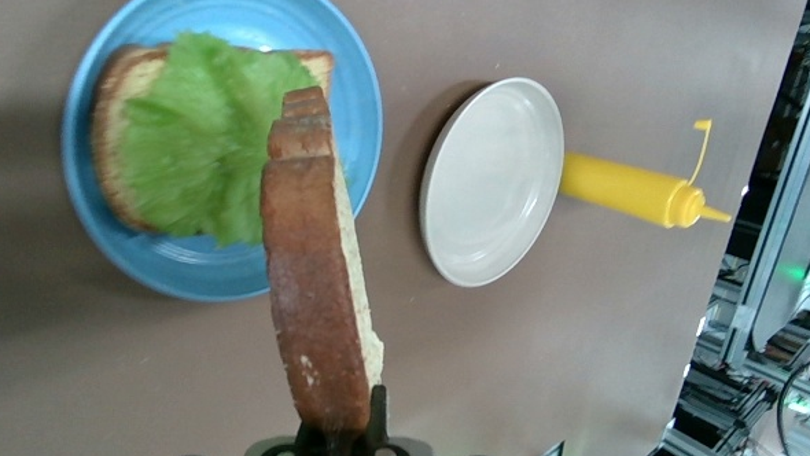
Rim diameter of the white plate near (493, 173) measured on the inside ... 19.0 centimeters
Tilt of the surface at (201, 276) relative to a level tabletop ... 36 degrees
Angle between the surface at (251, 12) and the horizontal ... 18 degrees
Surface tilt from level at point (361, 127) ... 24 degrees
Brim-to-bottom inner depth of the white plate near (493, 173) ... 2.0 centimeters
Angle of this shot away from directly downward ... 48 degrees
